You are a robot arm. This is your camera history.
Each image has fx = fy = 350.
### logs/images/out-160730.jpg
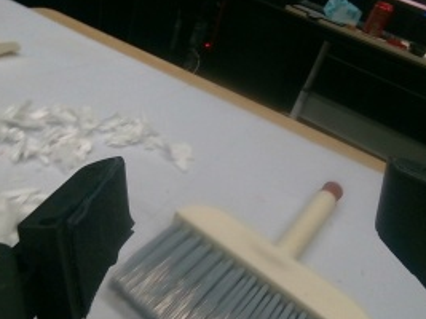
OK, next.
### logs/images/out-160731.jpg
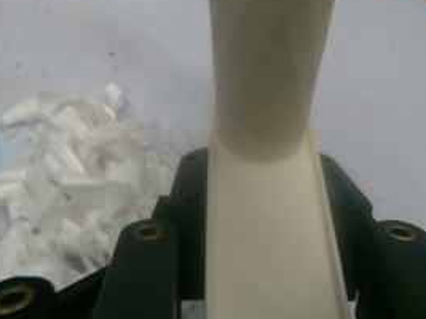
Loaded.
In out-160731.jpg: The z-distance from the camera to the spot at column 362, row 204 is 82 mm.
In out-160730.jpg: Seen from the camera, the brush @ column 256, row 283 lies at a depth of 247 mm.
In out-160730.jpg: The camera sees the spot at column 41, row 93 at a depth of 392 mm.
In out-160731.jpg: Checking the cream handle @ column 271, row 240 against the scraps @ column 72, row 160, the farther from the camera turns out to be the scraps.
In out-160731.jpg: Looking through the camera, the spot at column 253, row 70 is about 76 mm away.
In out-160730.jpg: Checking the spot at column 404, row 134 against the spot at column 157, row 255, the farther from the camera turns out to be the spot at column 404, row 134.
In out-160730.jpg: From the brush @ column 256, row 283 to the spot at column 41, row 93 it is 310 mm.
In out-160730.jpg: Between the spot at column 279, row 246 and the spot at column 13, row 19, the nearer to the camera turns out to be the spot at column 279, row 246.
